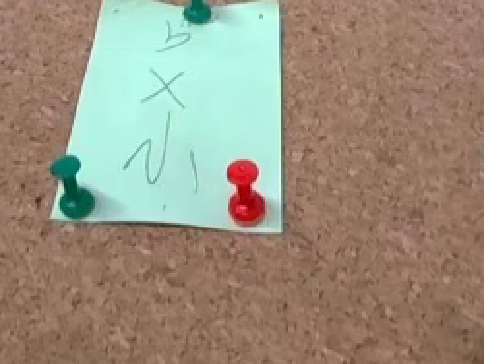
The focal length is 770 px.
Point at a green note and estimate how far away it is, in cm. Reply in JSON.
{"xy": [175, 109], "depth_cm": 18.6}
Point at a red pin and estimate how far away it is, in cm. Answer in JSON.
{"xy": [244, 192], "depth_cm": 16.3}
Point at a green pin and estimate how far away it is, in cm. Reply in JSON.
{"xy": [198, 4], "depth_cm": 20.9}
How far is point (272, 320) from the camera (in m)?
0.145
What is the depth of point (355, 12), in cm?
21.3
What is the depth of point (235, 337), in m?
0.143
